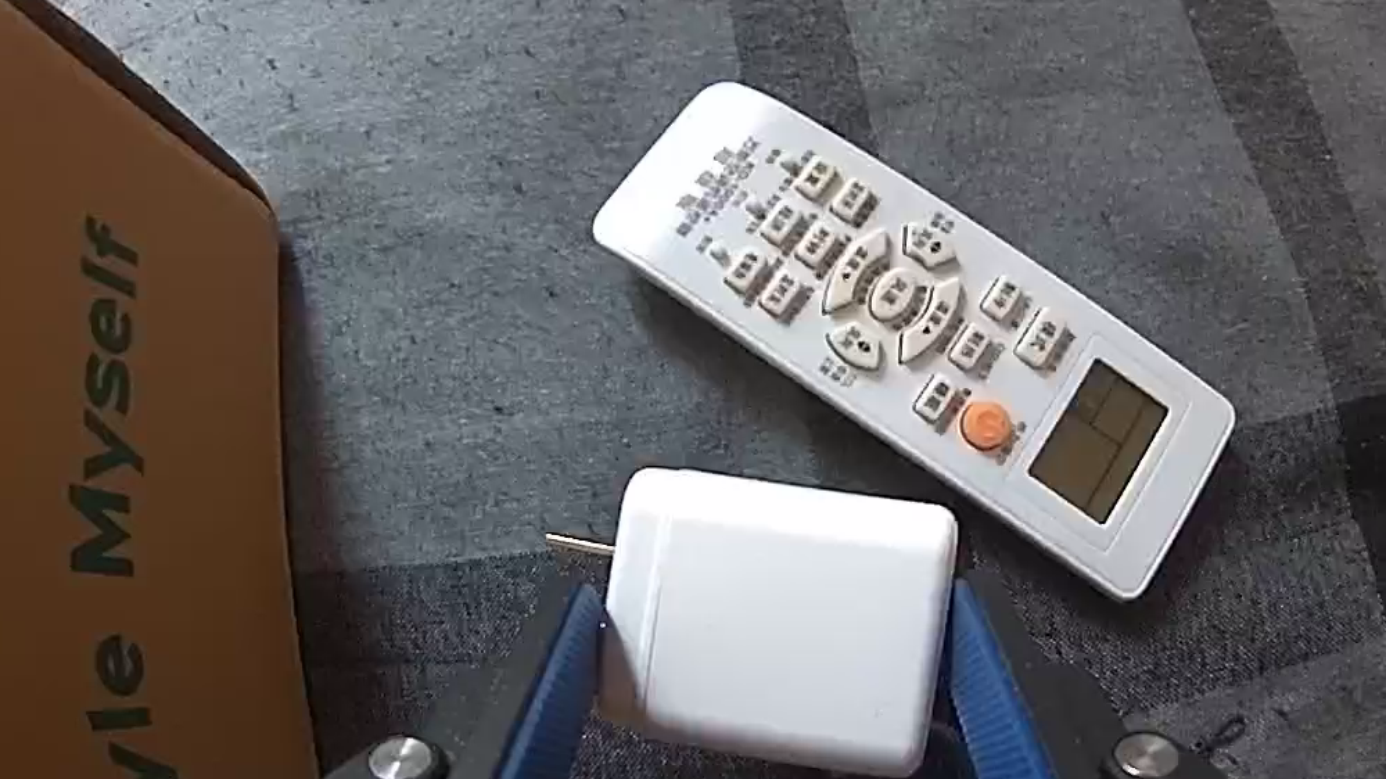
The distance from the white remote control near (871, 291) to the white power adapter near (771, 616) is 7 cm.
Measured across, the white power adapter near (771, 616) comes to 5 cm.
